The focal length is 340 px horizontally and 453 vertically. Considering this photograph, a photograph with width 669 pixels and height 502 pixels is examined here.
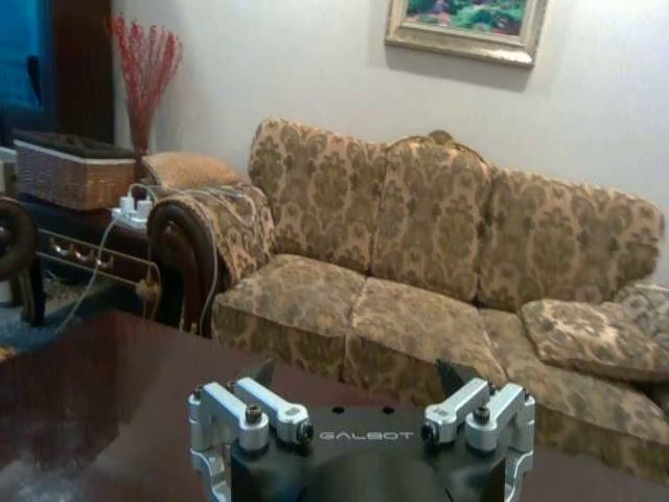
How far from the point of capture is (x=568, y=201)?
1569 mm

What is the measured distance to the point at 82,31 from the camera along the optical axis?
2.019 meters

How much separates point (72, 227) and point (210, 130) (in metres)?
0.918

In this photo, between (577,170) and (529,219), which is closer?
(529,219)

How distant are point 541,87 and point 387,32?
84.8 cm

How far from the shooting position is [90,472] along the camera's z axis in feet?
1.736

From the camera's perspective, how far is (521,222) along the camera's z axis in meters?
1.601

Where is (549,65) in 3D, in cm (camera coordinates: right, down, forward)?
(110.3, -74.4, 175.8)

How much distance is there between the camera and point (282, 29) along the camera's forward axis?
200.1cm

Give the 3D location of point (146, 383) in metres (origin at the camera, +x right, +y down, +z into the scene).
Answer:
(-0.403, 0.202, 0.715)

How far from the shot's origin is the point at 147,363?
774 mm

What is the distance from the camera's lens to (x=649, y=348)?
117.4cm

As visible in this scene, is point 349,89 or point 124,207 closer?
point 124,207

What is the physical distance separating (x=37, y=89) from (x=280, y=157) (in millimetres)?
1502

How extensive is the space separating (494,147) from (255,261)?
1.368 metres

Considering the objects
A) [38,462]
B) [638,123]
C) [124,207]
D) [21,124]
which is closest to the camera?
[38,462]

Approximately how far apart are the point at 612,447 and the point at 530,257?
69.7cm

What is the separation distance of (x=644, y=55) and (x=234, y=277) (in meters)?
2.107

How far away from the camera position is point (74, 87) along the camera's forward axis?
79.87 inches

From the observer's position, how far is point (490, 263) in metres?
1.637

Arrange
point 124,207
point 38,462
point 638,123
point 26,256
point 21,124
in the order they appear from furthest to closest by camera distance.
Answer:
point 21,124
point 638,123
point 124,207
point 26,256
point 38,462

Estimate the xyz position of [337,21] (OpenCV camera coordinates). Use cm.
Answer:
(-0.2, -100.3, 193.4)

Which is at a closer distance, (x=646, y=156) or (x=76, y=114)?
(x=646, y=156)
